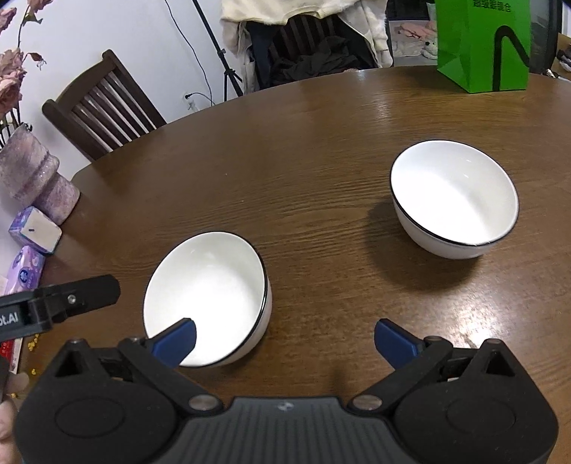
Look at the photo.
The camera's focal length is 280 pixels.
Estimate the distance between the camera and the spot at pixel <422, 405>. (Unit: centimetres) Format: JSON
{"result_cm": 4.7}
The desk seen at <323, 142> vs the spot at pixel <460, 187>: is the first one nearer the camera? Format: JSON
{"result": false}
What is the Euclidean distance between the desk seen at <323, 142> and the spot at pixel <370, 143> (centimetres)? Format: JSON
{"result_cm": 6.5}
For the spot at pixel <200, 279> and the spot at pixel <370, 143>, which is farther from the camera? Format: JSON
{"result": "spot at pixel <370, 143>"}
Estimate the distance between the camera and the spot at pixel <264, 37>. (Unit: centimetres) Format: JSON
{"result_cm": 97.4}
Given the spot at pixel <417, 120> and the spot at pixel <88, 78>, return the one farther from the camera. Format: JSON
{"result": "spot at pixel <88, 78>"}
